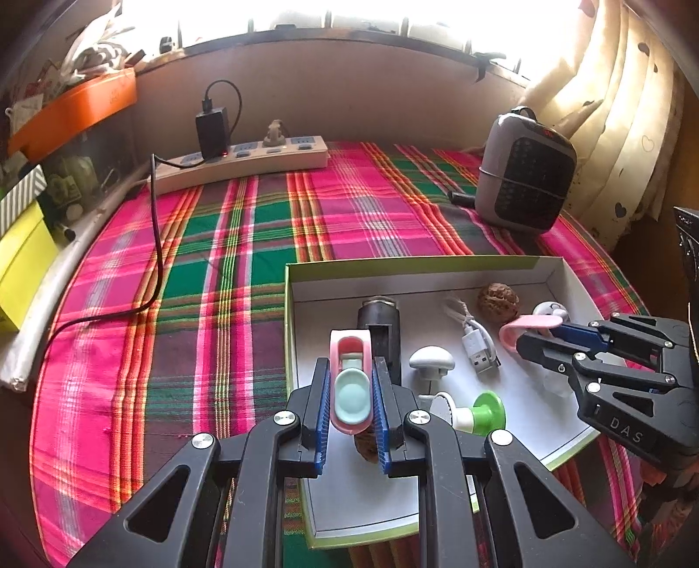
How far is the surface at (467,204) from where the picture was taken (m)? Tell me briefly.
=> About 0.292 m from the camera.
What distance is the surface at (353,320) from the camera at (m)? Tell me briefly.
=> Somewhere near 0.174 m.
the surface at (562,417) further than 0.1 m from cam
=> yes
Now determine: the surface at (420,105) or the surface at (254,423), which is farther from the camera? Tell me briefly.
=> The surface at (420,105), I'd say.
